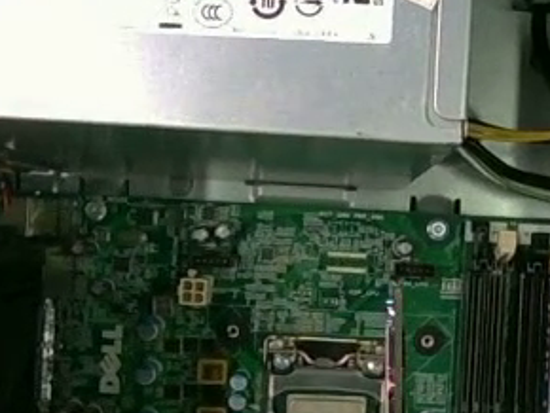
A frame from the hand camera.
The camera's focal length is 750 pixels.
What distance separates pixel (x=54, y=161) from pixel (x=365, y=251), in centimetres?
11.7
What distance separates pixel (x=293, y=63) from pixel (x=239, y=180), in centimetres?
15.1
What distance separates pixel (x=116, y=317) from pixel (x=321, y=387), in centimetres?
8.4
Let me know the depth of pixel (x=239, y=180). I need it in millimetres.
300
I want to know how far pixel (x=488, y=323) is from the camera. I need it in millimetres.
279
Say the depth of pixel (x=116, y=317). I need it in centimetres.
29.7
